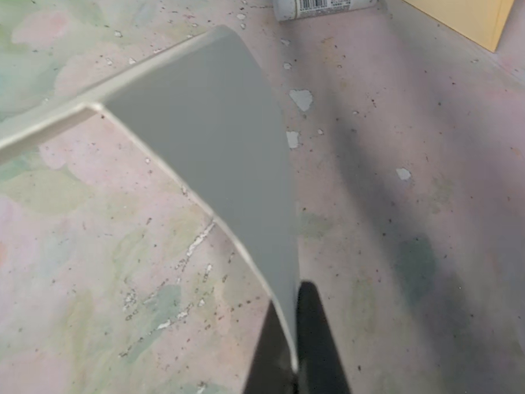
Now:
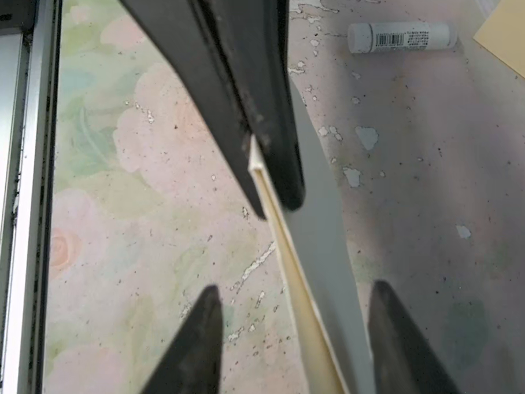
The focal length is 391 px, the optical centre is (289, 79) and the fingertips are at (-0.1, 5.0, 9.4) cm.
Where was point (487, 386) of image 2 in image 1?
[441, 313]
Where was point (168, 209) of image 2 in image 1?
[101, 200]
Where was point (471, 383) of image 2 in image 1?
[425, 314]
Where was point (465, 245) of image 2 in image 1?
[406, 186]
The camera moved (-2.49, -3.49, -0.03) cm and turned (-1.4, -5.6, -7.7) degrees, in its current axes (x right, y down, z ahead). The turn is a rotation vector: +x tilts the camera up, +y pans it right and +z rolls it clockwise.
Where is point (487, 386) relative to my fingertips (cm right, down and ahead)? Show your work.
Same point in image 1: (441, 313)
Lens distortion: small, but non-square pixels can throw off triangulation
Depth ≈ 26.8 cm
Right of the camera ≈ 13.6 cm
Down from the camera ≈ 19.7 cm
From the fingertips = (right, down, depth) - fingertips = (13.6, 19.7, 26.8) - (-0.1, 5.0, 9.4) = (13.7, 14.7, 17.4) cm
Is that point where the fingertips would close? no
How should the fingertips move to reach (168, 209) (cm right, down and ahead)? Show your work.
Same point in image 1: (101, 200)
Lens distortion: small
Without the rotation = (101, 200) rotated by (1.4, 5.6, 7.7) degrees = (134, 162)
Parallax in y = 162 - 209 = -47 px
Pixels from centre = 162 - 79 = 83 px
Depth = (focal length · move down - pixels from centre · move ahead) / parallax = (391 · (-3.49) - 83 · (-0.03)) / (-47) = (-1364.59 - (-2.49)) / (-47) = -1362.1 / (-47) = 29.0 cm
Right of the camera ≈ -9.0 cm
Down from the camera ≈ 9.0 cm
From the fingertips = (right, down, depth) - fingertips = (-9.0, 9.0, 29.0) - (-0.1, 5.0, 9.4) = (-8.9, 4.0, 19.6) cm
Is that point where the fingertips would close? no
